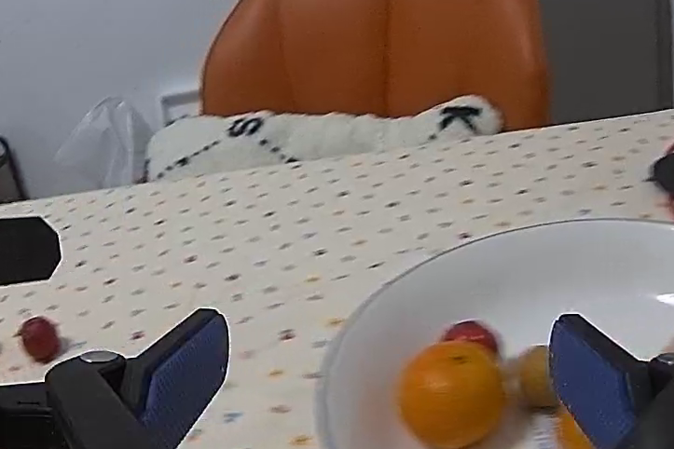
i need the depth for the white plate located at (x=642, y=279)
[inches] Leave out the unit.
12.1
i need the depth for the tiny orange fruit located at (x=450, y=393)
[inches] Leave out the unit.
9.4
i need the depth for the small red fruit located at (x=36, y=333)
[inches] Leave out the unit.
13.5
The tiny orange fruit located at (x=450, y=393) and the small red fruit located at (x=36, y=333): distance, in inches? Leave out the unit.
9.5
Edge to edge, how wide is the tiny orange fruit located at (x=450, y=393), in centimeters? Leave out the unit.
3.8
